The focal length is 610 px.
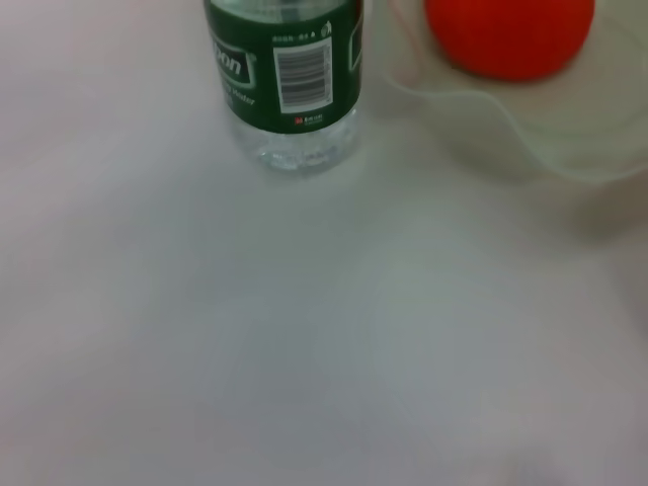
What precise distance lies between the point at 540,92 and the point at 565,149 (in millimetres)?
36

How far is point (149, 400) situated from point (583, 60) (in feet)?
0.84

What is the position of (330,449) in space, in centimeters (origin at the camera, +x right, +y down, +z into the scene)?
(0.0, 7.0, 21.2)

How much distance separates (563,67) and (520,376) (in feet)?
0.53

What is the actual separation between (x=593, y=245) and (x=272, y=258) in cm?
13.2

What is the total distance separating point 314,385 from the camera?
0.735ft

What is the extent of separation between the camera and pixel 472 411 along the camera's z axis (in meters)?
0.22

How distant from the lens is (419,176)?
0.28 meters

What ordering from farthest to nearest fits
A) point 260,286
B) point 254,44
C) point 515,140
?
1. point 515,140
2. point 260,286
3. point 254,44

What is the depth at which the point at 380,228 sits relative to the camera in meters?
0.26

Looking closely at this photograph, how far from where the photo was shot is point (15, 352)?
0.765 ft

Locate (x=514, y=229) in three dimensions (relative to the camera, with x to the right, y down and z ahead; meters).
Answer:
(0.077, -0.007, 0.259)

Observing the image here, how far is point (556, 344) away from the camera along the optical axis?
0.758ft

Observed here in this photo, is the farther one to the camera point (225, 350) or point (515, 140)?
point (515, 140)

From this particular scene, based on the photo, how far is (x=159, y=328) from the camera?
0.24m

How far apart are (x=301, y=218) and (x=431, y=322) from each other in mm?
72

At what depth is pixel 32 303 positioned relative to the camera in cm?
24.4

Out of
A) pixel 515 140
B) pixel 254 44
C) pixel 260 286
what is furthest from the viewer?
pixel 515 140

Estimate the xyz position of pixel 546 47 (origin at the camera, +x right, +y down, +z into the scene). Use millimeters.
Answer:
(96, -89, 277)

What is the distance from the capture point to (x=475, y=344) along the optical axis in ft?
0.76

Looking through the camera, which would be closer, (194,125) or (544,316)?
(544,316)

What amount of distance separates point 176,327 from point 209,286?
21mm

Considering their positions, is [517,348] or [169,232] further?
[169,232]
